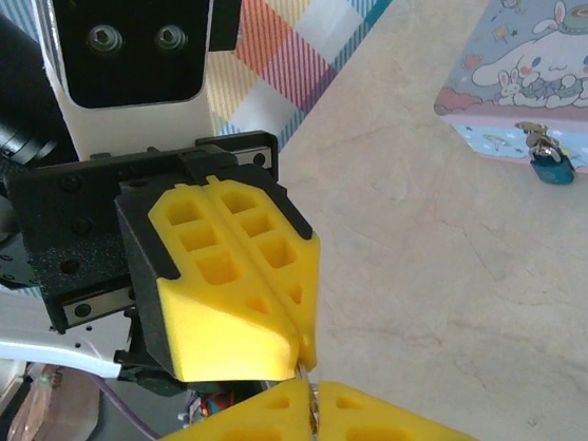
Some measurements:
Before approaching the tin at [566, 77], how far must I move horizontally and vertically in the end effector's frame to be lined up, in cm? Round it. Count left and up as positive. (-17, 5)
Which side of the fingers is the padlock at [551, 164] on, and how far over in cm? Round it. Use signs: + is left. -18
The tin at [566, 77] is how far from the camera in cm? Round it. 27
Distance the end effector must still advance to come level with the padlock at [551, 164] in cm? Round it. 23
